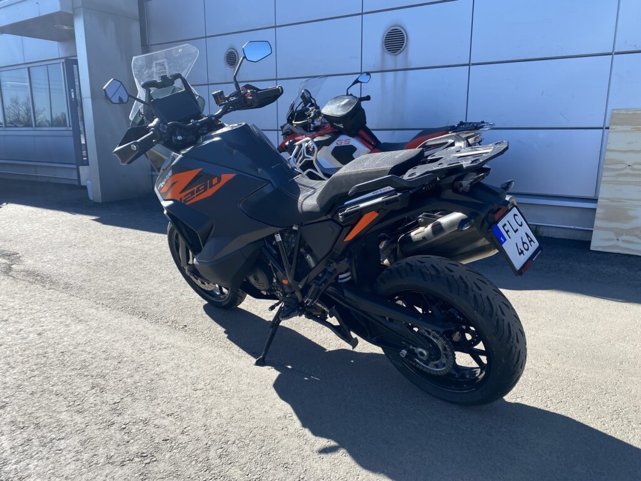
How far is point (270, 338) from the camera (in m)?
2.245
